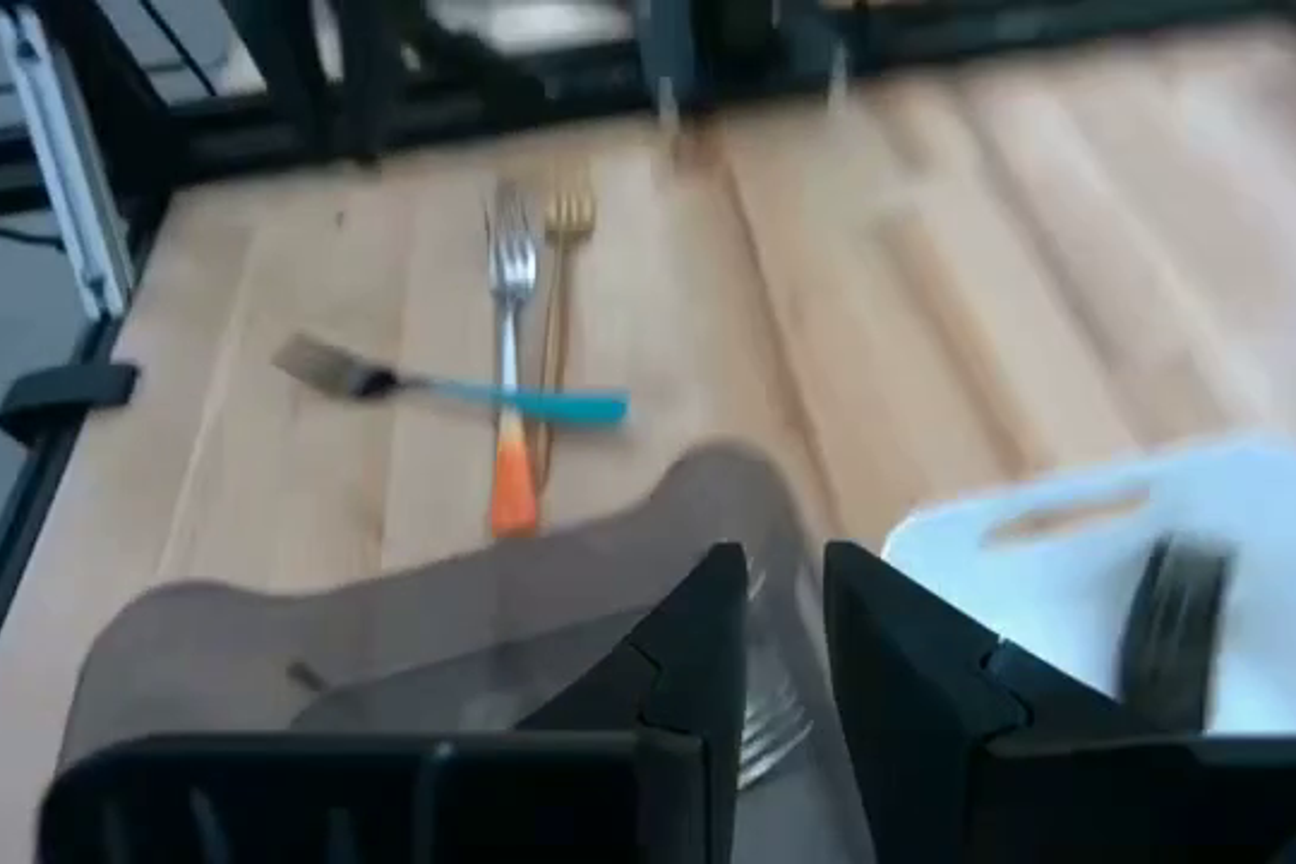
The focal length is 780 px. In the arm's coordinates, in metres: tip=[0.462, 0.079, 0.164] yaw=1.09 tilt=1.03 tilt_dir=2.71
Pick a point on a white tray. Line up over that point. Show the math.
White tray: pixel (1208, 519)
Going straight down, the gripper lands at: (795, 840)
Error right in the picture ~ 0.137 m
Error up in the picture ~ 0.082 m
Picture right, in the arm's axes = (cos(yaw), sin(yaw)) = (cos(1.09), sin(1.09)) = (0.462, 0.887)
Picture up, in the arm's axes = (-sin(yaw), cos(yaw)) = (-0.887, 0.462)
Move = error right * picture right + error up * picture up = 0.137 * (0.462, 0.887) + 0.082 * (-0.887, 0.462) = (-0.009, 0.159) m
Goal = tip + move = (0.462, 0.079) + (-0.009, 0.159) = (0.453, 0.238) m
Distance to move = sqrt((-0.009)**2 + 0.159**2) = 0.159 m
Lined up already (within 0.02 m)? 0.159 >= 0.02, so no
